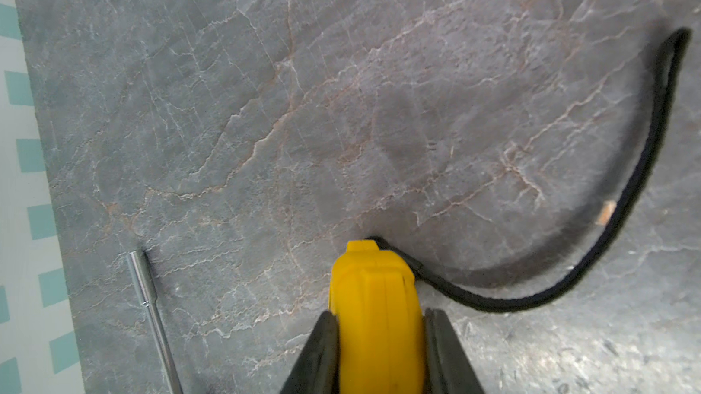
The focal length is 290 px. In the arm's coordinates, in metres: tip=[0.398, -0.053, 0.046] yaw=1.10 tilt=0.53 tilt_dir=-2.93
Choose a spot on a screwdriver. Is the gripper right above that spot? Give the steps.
Screwdriver: at (157, 327)
Where the gripper would land: (379, 330)
Offset right in the picture ≈ -0.166 m
Offset up in the picture ≈ -0.052 m
Picture right, in the arm's axes = (cos(yaw), sin(yaw)) = (cos(1.10), sin(1.10)) = (0.454, 0.891)
Picture up, in the arm's axes = (-sin(yaw), cos(yaw)) = (-0.891, 0.454)
Move = offset right × picture right + offset up × picture up = -0.166 × (0.454, 0.891) + (-0.052) × (-0.891, 0.454) = (-0.029, -0.172) m
Goal = tip + move = (0.398, -0.053) + (-0.029, -0.172) = (0.369, -0.225) m
Distance to move = √((-0.029)² + (-0.172)²) = 0.174 m
Lined up (within 0.02 m)? 0.174 ≥ 0.02, so no
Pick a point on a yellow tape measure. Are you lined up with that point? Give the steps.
Yellow tape measure: at (372, 283)
Where the gripper would land: (379, 330)
Offset right in the picture ≈ 0.003 m
Offset up in the picture ≈ 0.021 m
Picture right, in the arm's axes = (cos(yaw), sin(yaw)) = (cos(1.10), sin(1.10)) = (0.454, 0.891)
Picture up, in the arm's axes = (-sin(yaw), cos(yaw)) = (-0.891, 0.454)
Move = offset right × picture right + offset up × picture up = 0.003 × (0.454, 0.891) + 0.021 × (-0.891, 0.454) = (-0.017, 0.012) m
Goal = tip + move = (0.398, -0.053) + (-0.017, 0.012) = (0.381, -0.041) m
Distance to move = √((-0.017)² + 0.012²) = 0.021 m
Lined up (within 0.02 m)? 0.021 ≥ 0.02, so no
